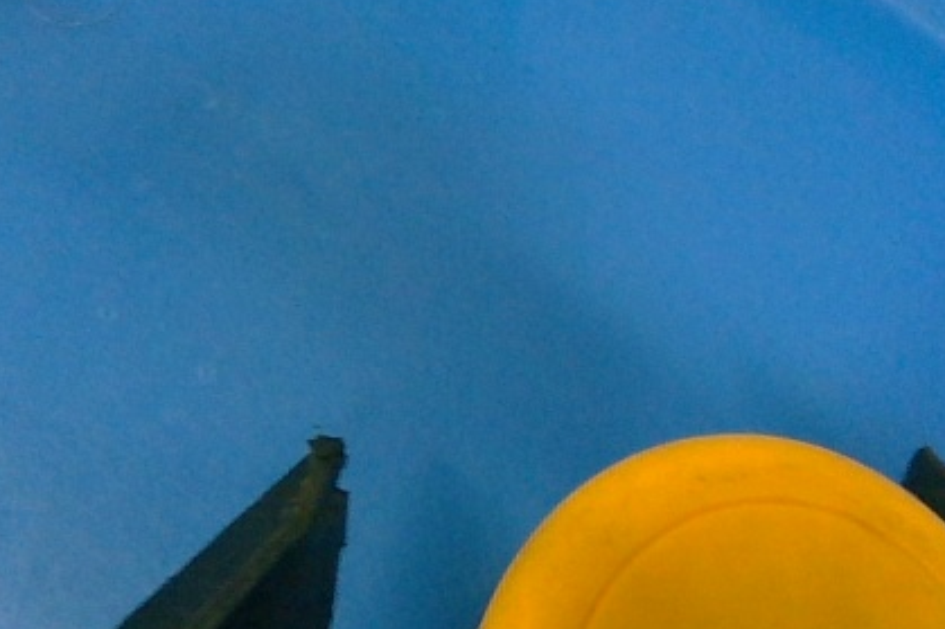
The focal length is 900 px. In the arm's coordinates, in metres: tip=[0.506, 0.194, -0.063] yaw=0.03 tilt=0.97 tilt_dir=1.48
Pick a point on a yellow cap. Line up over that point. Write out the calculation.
Yellow cap: pixel (772, 623)
Going straight down, the gripper lands at: (616, 485)
Gap right in the picture ≈ 0.005 m
Gap up in the picture ≈ -0.016 m
Picture right, in the arm's axes = (cos(yaw), sin(yaw)) = (cos(0.03), sin(0.03)) = (1.000, 0.030)
Picture up, in the arm's axes = (-sin(yaw), cos(yaw)) = (-0.030, 1.000)
Move = gap right · picture right + gap up · picture up = 0.005 · (1.000, 0.030) + (-0.016) · (-0.030, 1.000) = (0.005, -0.016) m
Target = tip + move = (0.506, 0.194) + (0.005, -0.016) = (0.511, 0.178) m
Length of the move = √(0.005² + (-0.016)²) = 0.017 m
Lined up already (within 0.02 m)? 0.017 < 0.02, so yes
